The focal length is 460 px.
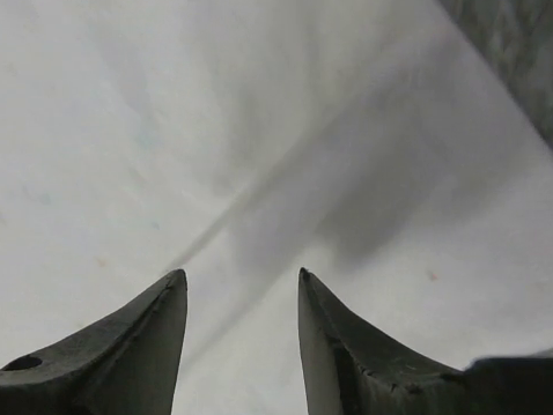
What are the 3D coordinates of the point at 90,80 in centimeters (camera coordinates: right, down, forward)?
(-6.7, -4.6, 16.3)

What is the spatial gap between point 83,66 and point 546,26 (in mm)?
145

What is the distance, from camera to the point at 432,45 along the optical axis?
133mm

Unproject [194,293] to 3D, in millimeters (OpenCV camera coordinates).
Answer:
(-36, 38, 199)

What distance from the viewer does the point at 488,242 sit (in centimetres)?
15.7

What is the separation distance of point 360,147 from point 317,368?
7.9 cm

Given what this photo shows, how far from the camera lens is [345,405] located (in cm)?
6.7

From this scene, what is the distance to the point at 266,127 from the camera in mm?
156

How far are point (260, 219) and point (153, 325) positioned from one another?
0.258 ft

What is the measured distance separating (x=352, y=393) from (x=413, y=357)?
0.75 inches

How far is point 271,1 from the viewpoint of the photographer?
0.448ft

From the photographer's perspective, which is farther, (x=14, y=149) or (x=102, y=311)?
(x=102, y=311)

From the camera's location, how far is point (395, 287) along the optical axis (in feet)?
0.568

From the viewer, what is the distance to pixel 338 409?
7.2 cm

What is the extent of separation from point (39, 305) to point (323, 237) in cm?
16.1

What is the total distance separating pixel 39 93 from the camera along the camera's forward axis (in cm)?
17.1

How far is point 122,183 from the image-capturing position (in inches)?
7.14

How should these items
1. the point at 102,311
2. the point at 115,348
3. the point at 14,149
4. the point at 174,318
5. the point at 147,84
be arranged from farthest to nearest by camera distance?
the point at 102,311 > the point at 14,149 > the point at 147,84 > the point at 174,318 > the point at 115,348

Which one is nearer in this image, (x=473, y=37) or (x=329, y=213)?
(x=473, y=37)

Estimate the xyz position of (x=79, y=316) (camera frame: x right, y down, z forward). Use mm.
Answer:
(-102, 56, 228)

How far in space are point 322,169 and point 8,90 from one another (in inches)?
4.94

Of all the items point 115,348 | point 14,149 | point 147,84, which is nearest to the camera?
point 115,348

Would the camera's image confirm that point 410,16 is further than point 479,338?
No
